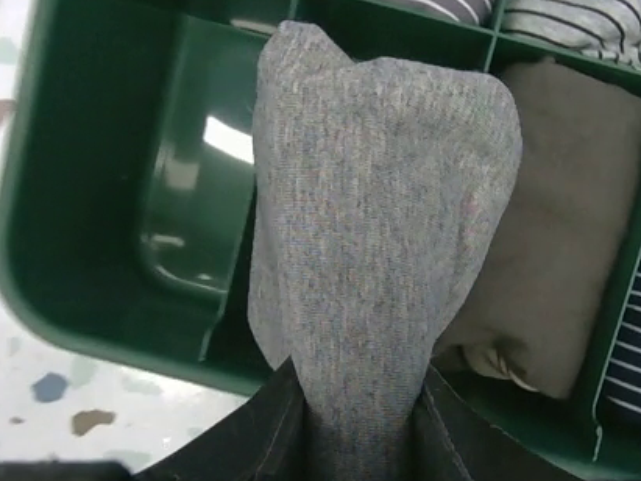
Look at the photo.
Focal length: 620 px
The tan roll at x=554, y=219 appears at a camera distance of 182 mm.
Weighing the underwear at x=376, y=202 against the green divided tray at x=72, y=297 for camera distance, the nearer is the underwear.
The camera's distance to pixel x=367, y=394 comes out to 106 mm.
Relative to the camera, pixel x=594, y=22 sits at a depth of 178 mm.
The range from the camera to pixel x=445, y=402 is 105 mm.
